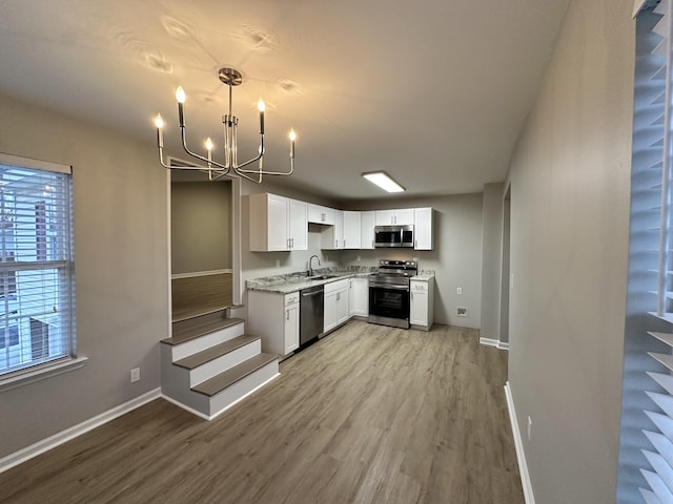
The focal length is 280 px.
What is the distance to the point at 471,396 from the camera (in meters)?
2.87

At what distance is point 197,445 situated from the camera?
85.6 inches

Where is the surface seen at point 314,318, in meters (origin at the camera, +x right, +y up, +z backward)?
(-0.33, -1.03, -4.30)

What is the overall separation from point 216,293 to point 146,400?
6.64 ft

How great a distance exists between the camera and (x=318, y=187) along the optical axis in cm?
475

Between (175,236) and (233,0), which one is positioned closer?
(233,0)

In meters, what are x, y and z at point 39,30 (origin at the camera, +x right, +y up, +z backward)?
(-1.38, 1.03, -1.30)

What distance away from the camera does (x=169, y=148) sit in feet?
9.47

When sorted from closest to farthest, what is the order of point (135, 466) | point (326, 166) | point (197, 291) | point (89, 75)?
point (89, 75) < point (135, 466) < point (326, 166) < point (197, 291)

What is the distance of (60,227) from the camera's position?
2.22m

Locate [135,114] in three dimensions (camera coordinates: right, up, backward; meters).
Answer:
(-1.53, 1.04, -2.12)

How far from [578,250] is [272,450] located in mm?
2323

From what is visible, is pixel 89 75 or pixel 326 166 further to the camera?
pixel 326 166

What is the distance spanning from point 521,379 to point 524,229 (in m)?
1.14

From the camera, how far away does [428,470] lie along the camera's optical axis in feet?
6.35

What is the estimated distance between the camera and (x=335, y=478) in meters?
1.88

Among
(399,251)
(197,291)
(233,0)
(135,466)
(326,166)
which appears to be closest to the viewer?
(233,0)

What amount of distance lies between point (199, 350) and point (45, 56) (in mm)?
2634

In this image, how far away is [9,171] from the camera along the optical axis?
1.97 meters

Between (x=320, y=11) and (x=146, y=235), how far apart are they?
2557 mm

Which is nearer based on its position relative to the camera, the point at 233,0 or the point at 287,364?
the point at 233,0

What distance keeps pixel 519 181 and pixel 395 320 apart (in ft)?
11.1

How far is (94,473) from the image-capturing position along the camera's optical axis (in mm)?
1914
